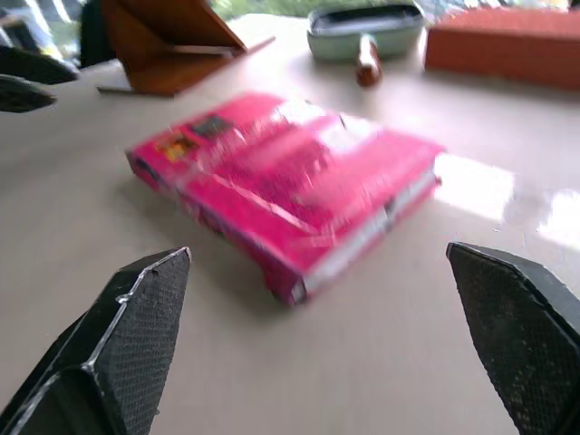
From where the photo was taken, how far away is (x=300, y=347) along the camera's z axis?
0.19 m

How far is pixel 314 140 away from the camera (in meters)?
0.29

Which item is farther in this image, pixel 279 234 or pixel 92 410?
pixel 279 234

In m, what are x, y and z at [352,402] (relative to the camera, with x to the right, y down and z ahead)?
(0.031, 0.086, 0.165)

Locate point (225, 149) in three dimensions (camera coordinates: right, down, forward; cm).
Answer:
(-4.9, -5.6, 29.2)

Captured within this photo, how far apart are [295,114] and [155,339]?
11.01 inches

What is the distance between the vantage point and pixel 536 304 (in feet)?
0.22

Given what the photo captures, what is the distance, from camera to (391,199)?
9.01 inches

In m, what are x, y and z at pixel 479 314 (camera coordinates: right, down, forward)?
(0.047, 0.024, 0.085)

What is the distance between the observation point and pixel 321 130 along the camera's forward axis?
29.8cm

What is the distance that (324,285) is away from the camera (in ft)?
0.70

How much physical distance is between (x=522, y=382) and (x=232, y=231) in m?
0.18

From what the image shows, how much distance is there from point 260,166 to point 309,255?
3.74 inches

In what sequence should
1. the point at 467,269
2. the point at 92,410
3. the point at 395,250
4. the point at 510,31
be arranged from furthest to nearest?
1. the point at 510,31
2. the point at 395,250
3. the point at 467,269
4. the point at 92,410

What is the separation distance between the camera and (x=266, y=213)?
0.22m

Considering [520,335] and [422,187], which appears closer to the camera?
[520,335]

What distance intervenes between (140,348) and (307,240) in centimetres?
14.1

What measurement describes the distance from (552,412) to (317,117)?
0.28 m

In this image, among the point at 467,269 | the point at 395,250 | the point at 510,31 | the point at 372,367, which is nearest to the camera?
the point at 467,269

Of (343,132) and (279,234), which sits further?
(343,132)

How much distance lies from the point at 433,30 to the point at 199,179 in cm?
33.6

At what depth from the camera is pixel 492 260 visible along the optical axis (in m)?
0.08

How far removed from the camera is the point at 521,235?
0.23 m
